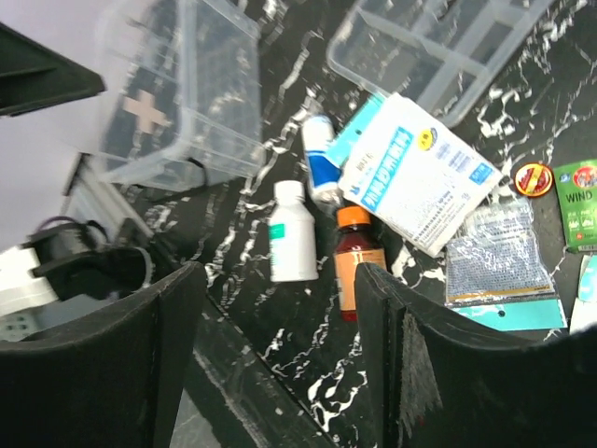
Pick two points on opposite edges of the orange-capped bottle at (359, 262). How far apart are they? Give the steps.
True size ≈ 4.2 cm
Opposite edges: (335, 265), (384, 260)
Size in the image = √((384 - 335)² + (265 - 260)²) = 49 px
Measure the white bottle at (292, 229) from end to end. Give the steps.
True size ≈ 9.9 cm
Opposite edges: (291, 180), (294, 280)
Size in the image = √((294 - 291)² + (280 - 180)²) = 100 px
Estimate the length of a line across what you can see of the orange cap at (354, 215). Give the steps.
True size ≈ 2.8 cm
Opposite edges: (337, 218), (367, 214)
Size in the image = √((367 - 337)² + (218 - 214)²) = 30 px
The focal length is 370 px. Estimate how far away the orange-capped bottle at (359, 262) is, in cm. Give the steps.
Depth = focal length · true size / size in the image = 370 · 4.2 / 49 = 31.7 cm
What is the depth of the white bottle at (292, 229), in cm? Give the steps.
Depth = focal length · true size / size in the image = 370 · 9.9 / 100 = 36.6 cm
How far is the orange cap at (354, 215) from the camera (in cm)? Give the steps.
Depth = focal length · true size / size in the image = 370 · 2.8 / 30 = 34.5 cm
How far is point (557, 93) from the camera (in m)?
0.275
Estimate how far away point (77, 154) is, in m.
0.684
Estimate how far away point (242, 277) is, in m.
0.437
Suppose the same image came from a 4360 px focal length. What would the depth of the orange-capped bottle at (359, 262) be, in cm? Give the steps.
Depth = focal length · true size / size in the image = 4360 · 4.2 / 49 = 373.7 cm
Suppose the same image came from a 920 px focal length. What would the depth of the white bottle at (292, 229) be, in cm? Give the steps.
Depth = focal length · true size / size in the image = 920 · 9.9 / 100 = 91.1 cm
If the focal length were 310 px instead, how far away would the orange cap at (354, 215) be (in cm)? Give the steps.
Depth = focal length · true size / size in the image = 310 · 2.8 / 30 = 28.9 cm
